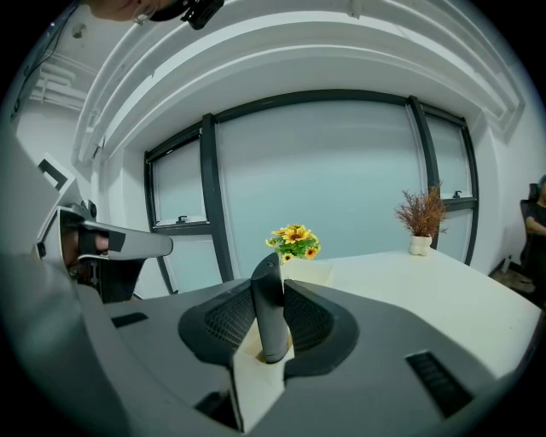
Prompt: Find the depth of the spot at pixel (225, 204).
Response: roughly 944 mm

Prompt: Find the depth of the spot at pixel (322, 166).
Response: roughly 784 mm

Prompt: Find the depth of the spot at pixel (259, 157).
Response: roughly 856 mm

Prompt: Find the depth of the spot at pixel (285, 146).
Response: roughly 812 mm

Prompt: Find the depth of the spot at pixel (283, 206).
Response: roughly 866 mm

